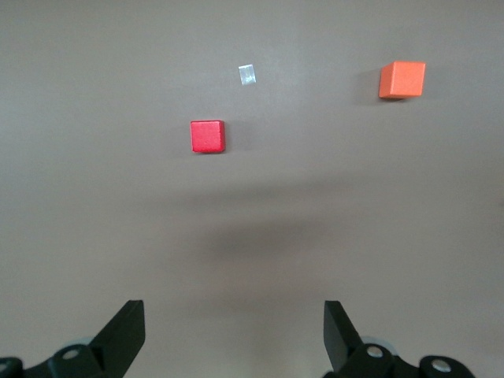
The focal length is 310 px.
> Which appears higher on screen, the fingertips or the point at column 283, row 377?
In the image, the fingertips appear higher than the point at column 283, row 377.
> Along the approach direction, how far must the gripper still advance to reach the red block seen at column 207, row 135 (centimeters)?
33.6 centimeters in the pointing direction.
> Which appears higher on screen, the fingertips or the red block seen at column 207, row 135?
The red block seen at column 207, row 135 is higher in the image.
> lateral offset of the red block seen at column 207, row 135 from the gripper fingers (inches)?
2.6 inches to the left, roughly.
